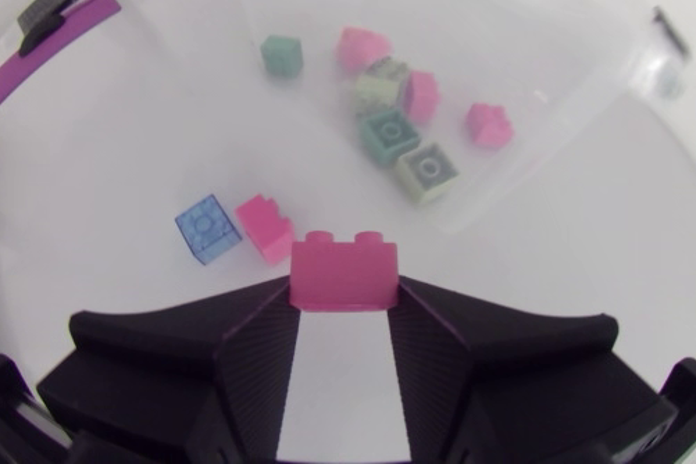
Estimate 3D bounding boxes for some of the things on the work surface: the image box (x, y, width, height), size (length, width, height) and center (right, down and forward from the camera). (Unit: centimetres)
1. blue toy brick: [175, 196, 67, 68]; [3.3, 3.1, 1.9]; [-8.8, 0.1, 18.8] cm

